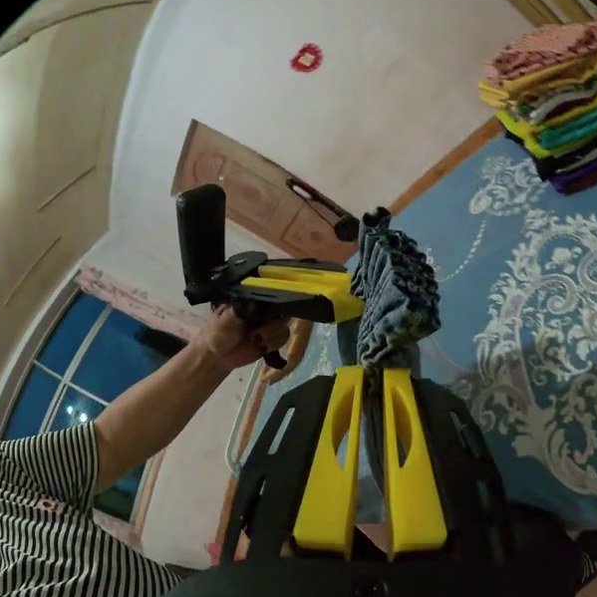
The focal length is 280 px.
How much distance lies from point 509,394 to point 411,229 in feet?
2.57

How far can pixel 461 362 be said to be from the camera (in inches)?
18.18

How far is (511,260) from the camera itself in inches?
18.91

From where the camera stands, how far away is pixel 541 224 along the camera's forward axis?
444 mm

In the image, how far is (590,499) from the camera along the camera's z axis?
13.6 cm

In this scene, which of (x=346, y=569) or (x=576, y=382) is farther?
(x=576, y=382)

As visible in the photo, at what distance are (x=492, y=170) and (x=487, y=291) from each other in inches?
19.34

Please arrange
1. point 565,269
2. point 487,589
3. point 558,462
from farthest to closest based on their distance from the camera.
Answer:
point 565,269 > point 558,462 > point 487,589

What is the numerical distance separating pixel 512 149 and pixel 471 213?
0.29m

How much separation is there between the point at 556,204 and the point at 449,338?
1.289ft

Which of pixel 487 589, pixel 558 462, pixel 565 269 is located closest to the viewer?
pixel 487 589

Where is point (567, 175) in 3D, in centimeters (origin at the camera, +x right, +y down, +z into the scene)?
(50.0, -29.9, 37.5)

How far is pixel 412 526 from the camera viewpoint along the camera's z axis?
4.5 centimetres

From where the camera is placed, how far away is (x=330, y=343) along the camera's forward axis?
46.07 inches

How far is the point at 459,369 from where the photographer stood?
45.5cm

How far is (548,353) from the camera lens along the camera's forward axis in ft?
0.99

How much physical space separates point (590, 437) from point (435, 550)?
359mm

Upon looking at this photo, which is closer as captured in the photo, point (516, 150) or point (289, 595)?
point (289, 595)

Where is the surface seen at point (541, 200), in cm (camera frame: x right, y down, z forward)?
(52.1, -26.9, 47.4)

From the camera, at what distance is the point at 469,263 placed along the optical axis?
1.996 ft

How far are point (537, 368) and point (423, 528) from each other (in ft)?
1.40

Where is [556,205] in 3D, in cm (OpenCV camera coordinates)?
(51.7, -24.5, 42.4)
